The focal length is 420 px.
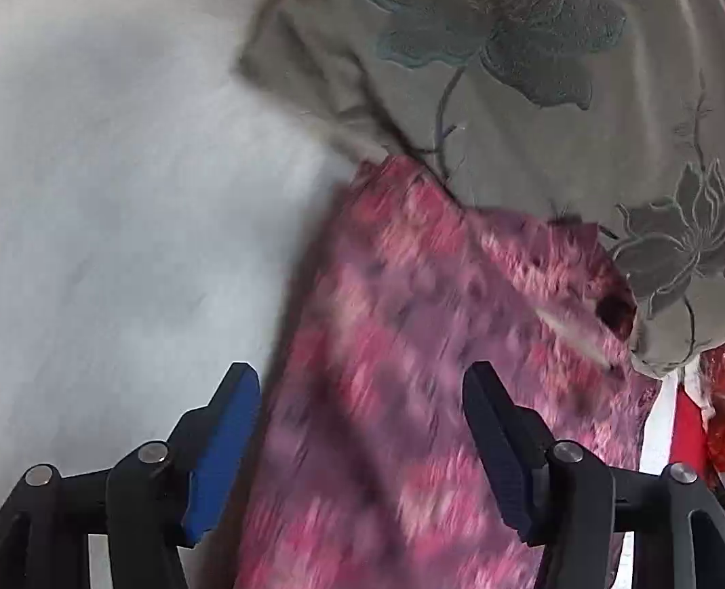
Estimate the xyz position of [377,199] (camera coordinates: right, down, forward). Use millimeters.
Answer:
(7, -47, 202)

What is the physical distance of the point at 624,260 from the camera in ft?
1.03

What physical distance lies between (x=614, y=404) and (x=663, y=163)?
212 millimetres

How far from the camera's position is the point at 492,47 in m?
0.21

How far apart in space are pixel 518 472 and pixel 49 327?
0.16 metres

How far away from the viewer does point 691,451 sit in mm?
631

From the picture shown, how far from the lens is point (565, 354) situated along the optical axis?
27.1cm

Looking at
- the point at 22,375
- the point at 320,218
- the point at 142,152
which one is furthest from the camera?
the point at 320,218

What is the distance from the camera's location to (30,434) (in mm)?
113

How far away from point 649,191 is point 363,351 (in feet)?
0.90

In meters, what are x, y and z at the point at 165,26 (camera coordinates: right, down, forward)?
(-0.106, -0.139, 0.169)

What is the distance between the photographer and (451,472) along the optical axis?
18.9 centimetres

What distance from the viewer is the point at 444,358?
0.20 meters

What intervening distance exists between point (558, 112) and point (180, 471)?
0.28 metres

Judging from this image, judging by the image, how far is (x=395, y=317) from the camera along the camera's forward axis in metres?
0.18

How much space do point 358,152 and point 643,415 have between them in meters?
0.41

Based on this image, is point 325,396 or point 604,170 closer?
point 325,396

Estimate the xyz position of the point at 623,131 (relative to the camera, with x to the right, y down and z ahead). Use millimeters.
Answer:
(187, -113, 239)

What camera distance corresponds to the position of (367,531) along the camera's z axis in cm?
15.7

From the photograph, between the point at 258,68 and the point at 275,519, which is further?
the point at 258,68

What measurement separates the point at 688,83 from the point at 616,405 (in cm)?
28.2

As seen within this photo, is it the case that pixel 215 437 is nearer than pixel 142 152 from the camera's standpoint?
Yes

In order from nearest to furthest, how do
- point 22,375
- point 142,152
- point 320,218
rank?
point 22,375 → point 142,152 → point 320,218
